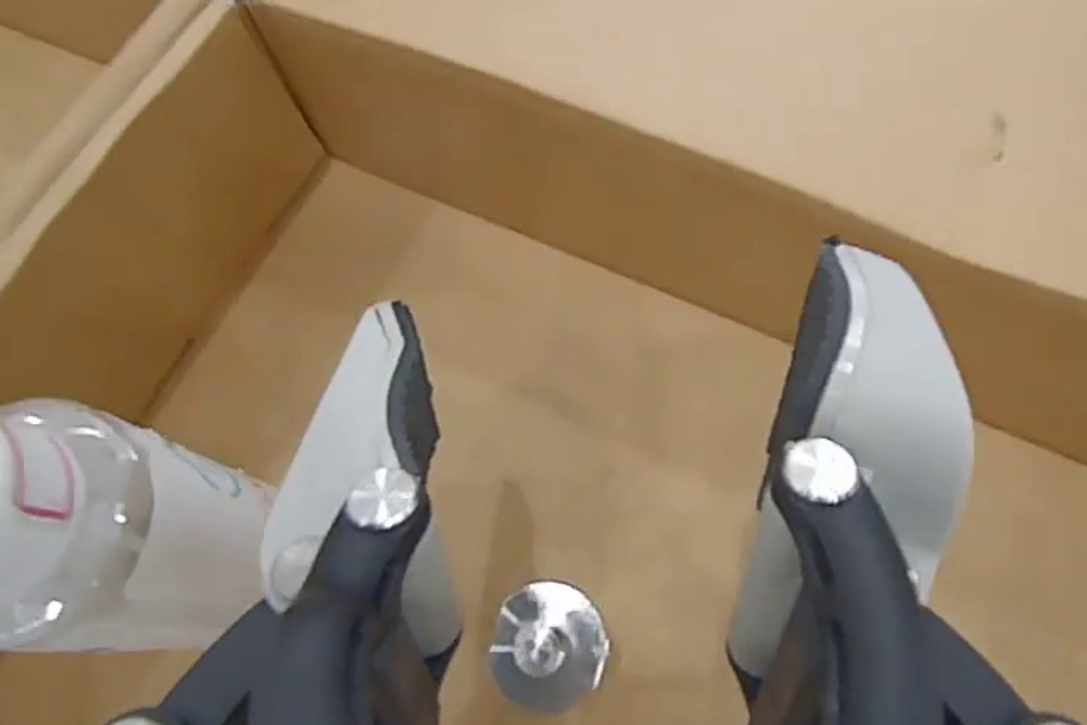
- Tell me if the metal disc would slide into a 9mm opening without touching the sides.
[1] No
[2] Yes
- 1
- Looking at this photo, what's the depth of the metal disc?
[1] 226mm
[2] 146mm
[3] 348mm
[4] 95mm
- 2
